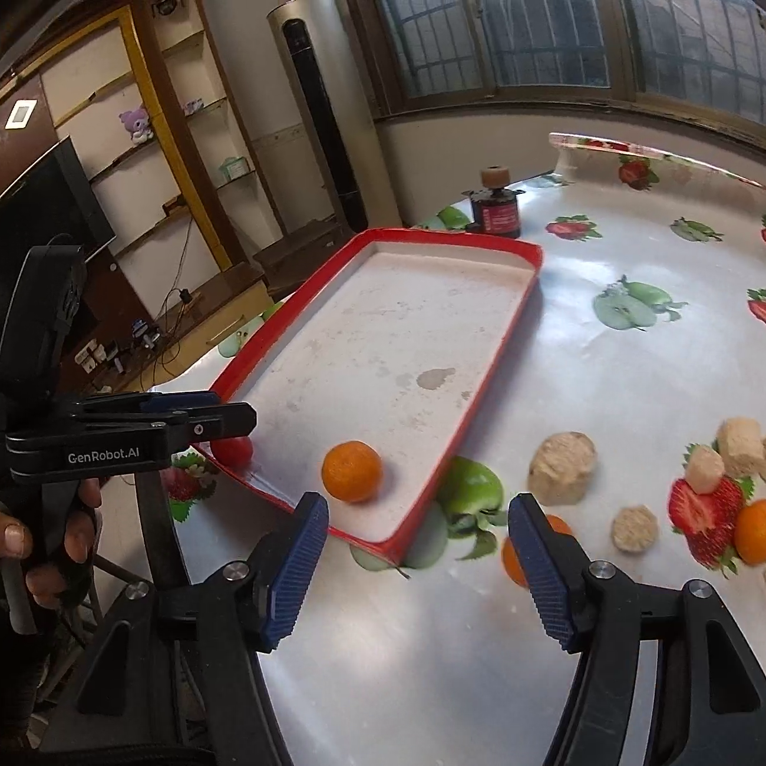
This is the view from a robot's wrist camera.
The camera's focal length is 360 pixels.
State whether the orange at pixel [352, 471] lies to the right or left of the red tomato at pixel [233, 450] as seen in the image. Right
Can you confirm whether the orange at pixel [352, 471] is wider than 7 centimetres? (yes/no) No
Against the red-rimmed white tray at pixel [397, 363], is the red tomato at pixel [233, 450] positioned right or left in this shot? Left
